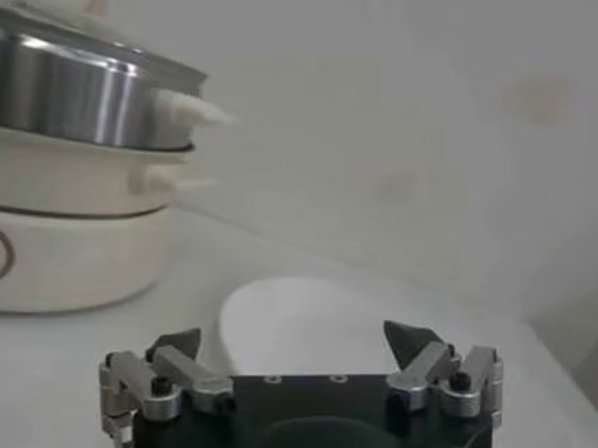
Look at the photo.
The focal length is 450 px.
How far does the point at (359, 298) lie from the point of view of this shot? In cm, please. 55.2 centimeters.
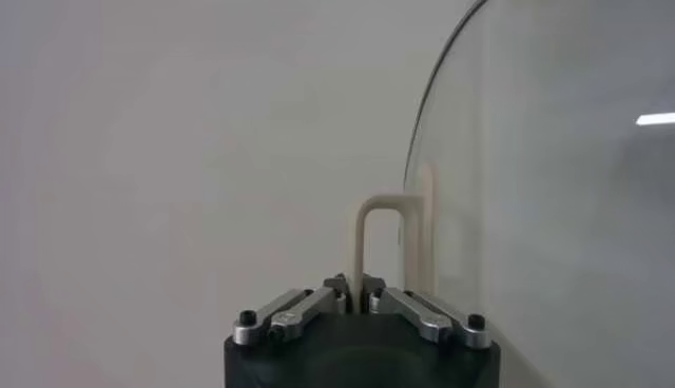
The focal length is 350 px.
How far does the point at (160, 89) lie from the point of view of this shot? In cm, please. 53.7 centimeters.
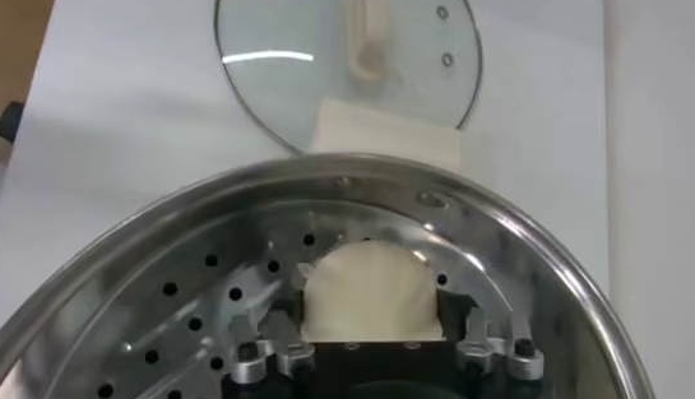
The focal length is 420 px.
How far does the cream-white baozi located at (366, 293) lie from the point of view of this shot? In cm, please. 22.1 centimeters.
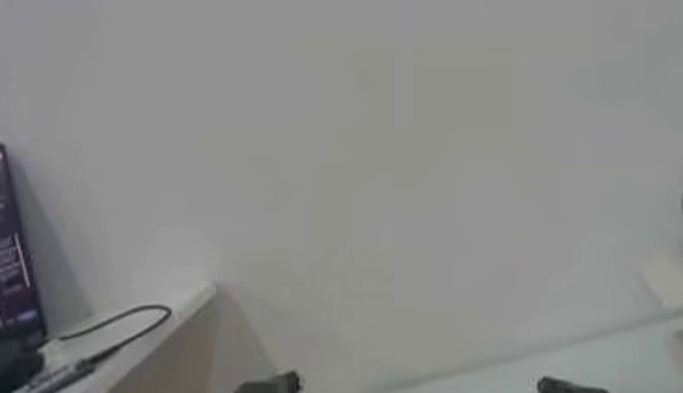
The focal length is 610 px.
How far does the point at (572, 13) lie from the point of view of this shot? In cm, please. 64.3 centimeters.
